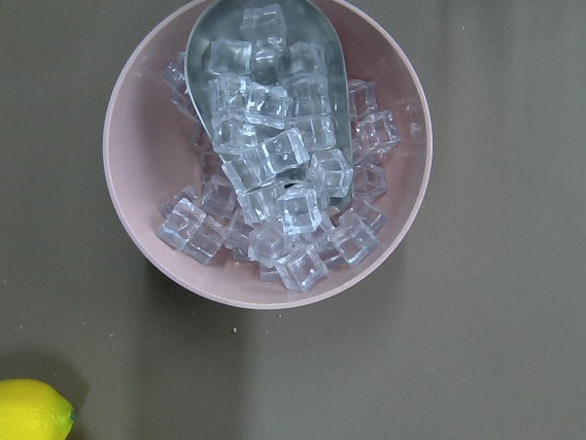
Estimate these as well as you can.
Q: distance between the spot at pixel x=579, y=337 and the spot at pixel x=412, y=151 (centimetres)? No need to be exact. Use a full sentence.
=> The straight-line distance between the spot at pixel x=579, y=337 and the spot at pixel x=412, y=151 is 21 cm.
Between the spot at pixel x=322, y=266 and the spot at pixel x=413, y=412, how far is it (centimetres)? No need to be exact. Use a full sentence.
=> The actual distance between the spot at pixel x=413, y=412 and the spot at pixel x=322, y=266 is close to 16 cm.
How distant is the spot at pixel x=462, y=364 from the spot at pixel x=536, y=289 (centimetres)? No need to be exact. Use a full sentence.
=> The estimated distance from the spot at pixel x=462, y=364 to the spot at pixel x=536, y=289 is 8 cm.
